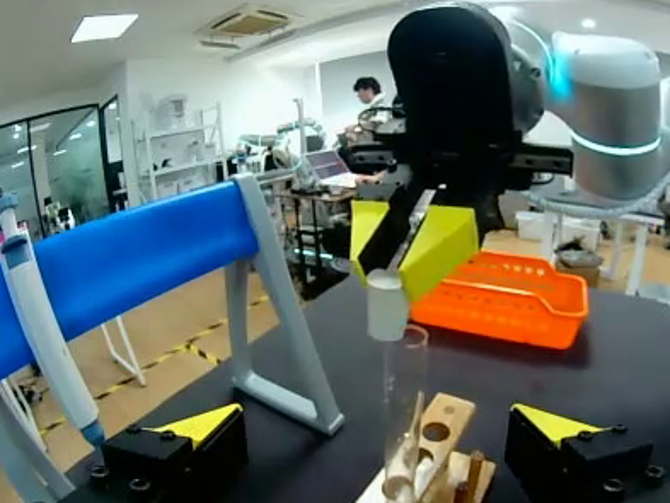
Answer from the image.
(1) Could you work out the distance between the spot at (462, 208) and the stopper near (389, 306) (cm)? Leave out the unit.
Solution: 5.7
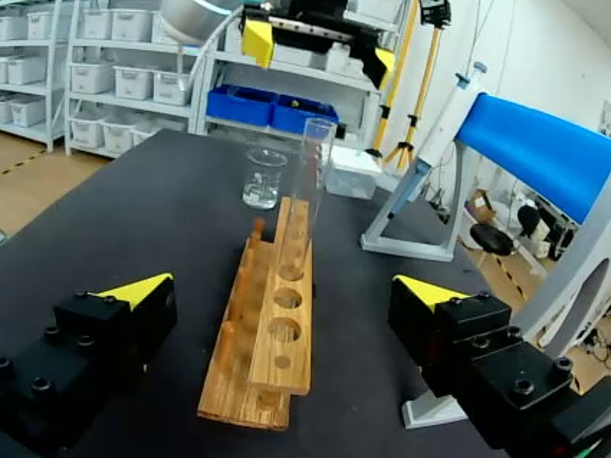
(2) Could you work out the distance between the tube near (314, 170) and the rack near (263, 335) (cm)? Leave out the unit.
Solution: 11.1
